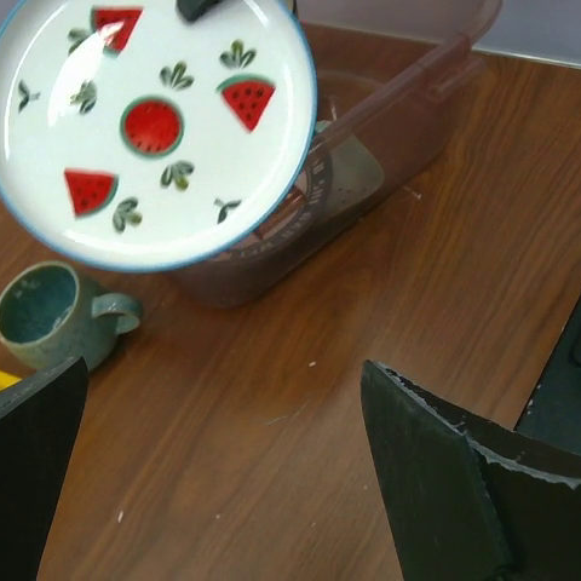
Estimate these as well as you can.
If the gripper were to line up with the white watermelon-print plate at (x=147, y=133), would it shift left or right? Reply in plain English. Answer: For the white watermelon-print plate, it's left.
Looking at the image, is the plastic bin at (x=389, y=87) situated on the gripper's left or right? Reply in plain English. Answer: Right.
Given the gripper's current pointing direction, how far ahead of the fingertips is the white watermelon-print plate? (in cm) Reply in plain English. Answer: Roughly 19.1 cm.
